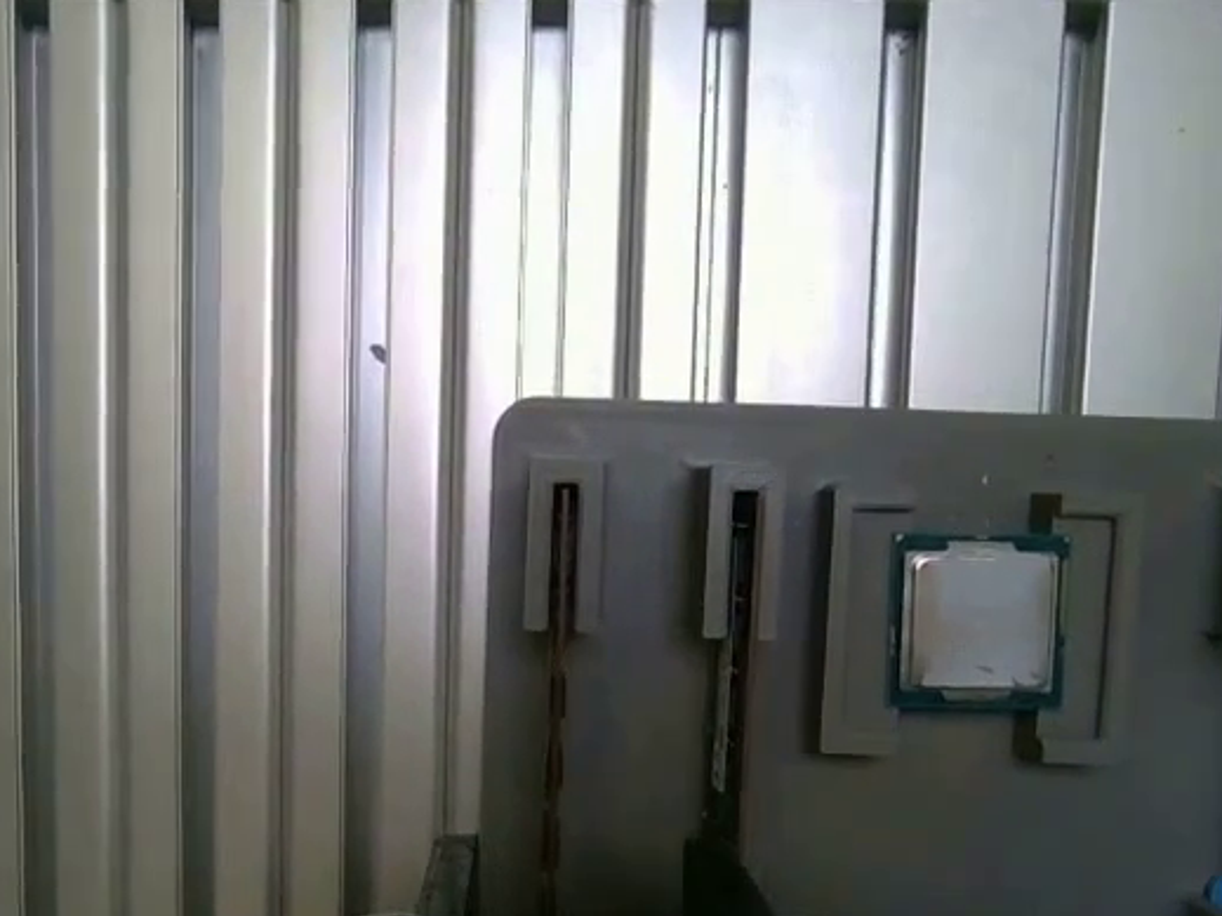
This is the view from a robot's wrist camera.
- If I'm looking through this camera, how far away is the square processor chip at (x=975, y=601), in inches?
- Looks like 7.6in.
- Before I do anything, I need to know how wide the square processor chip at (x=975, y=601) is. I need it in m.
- It's about 0.035m across.
